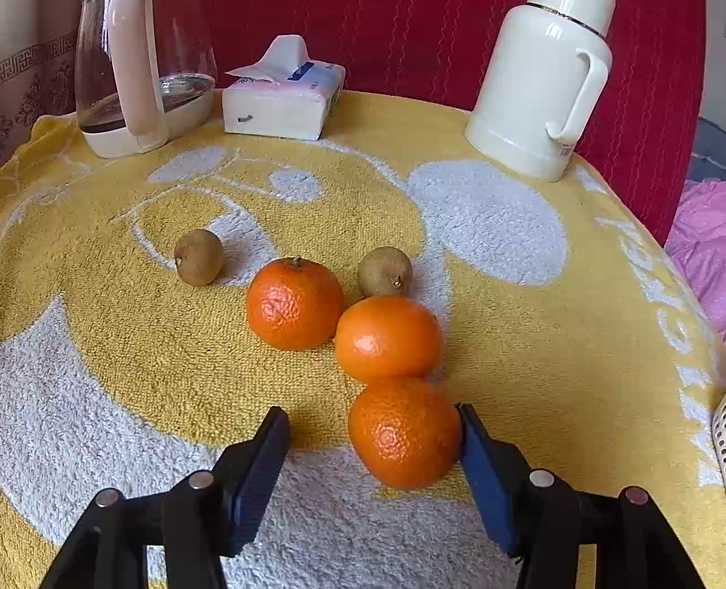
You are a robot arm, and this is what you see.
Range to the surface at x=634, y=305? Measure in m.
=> 0.202
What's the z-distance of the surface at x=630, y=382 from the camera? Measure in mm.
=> 155
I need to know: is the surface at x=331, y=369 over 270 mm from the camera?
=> no
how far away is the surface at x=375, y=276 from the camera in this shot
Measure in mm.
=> 153
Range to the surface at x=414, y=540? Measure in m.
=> 0.097
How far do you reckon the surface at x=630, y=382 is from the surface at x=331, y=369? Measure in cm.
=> 17.6
